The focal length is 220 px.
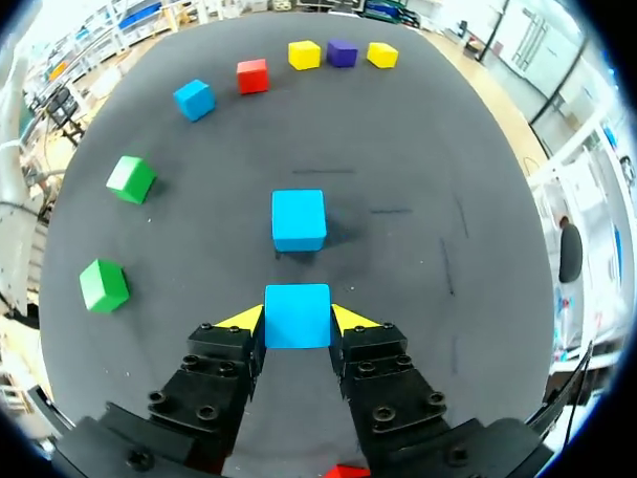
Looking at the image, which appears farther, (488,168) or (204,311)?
(488,168)

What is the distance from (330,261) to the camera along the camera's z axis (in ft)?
0.493

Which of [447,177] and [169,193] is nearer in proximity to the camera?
[169,193]

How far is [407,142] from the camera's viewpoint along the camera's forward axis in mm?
191

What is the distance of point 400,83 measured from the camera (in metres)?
0.228

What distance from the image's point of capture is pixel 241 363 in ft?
0.206

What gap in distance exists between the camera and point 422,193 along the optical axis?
0.174m

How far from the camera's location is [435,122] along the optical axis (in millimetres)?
209

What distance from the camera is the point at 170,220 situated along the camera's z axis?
0.146 m

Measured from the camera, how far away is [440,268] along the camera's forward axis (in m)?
0.156

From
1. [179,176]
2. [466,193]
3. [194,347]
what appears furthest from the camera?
[466,193]

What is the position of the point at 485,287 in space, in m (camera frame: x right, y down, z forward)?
(0.151, 0.046, 0.154)

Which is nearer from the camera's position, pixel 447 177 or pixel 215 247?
pixel 215 247

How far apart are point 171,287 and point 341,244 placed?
12.8 cm

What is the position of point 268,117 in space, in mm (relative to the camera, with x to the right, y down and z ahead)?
(-46, -115, 185)

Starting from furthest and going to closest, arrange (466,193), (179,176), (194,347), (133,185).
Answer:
(466,193), (179,176), (133,185), (194,347)

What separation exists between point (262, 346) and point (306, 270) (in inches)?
2.56

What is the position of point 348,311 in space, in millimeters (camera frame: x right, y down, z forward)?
(14, 33, 95)

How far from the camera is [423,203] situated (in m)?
0.171

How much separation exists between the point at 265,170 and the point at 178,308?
125mm

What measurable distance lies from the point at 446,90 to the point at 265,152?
29.8cm

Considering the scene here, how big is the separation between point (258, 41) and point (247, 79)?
0.172 metres

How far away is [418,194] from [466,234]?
0.059 m
